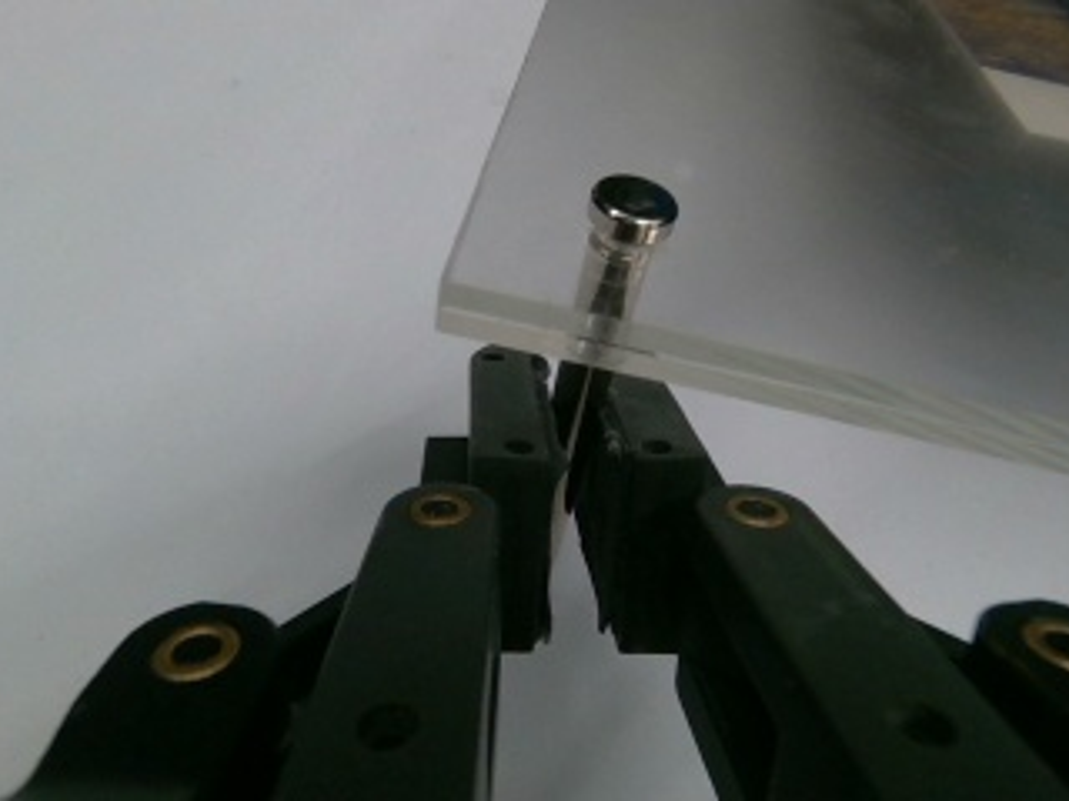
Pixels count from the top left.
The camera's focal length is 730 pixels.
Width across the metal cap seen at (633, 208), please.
10 millimetres
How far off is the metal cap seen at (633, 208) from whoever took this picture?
90 millimetres
